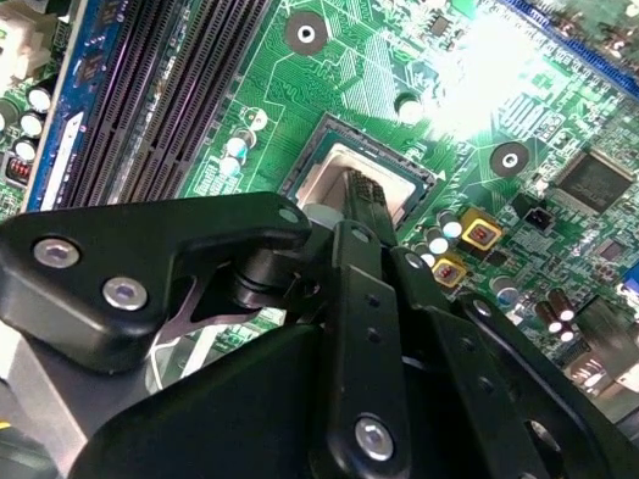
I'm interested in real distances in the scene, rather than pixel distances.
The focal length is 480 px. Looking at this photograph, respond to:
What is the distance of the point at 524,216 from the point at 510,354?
6.0cm

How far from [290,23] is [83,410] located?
0.365 ft

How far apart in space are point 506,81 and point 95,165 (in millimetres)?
129

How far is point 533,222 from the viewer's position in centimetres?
15.6

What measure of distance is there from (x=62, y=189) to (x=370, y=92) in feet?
0.329

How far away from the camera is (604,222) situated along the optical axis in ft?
0.547

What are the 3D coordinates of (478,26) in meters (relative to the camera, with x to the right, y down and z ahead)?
(0.045, -0.060, 0.134)

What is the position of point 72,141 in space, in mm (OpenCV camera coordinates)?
(-69, -27, 134)

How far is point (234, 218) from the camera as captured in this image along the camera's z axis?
10.1cm

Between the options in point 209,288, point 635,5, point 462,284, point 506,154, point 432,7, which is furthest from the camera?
point 462,284

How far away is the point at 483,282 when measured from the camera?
181 millimetres

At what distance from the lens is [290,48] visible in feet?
0.452

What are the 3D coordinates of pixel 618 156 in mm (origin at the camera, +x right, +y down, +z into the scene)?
(96, -27, 153)

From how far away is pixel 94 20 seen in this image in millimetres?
111

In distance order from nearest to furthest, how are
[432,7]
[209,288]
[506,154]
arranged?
[209,288] → [432,7] → [506,154]

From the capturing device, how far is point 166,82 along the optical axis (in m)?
0.138

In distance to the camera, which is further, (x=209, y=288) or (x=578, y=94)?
(x=578, y=94)

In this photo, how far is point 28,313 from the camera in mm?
67

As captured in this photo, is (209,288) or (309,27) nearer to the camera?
(209,288)

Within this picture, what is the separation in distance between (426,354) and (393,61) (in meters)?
0.087

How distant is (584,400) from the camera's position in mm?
103

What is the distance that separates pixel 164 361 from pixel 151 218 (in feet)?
0.393

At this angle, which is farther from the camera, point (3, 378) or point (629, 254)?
point (629, 254)
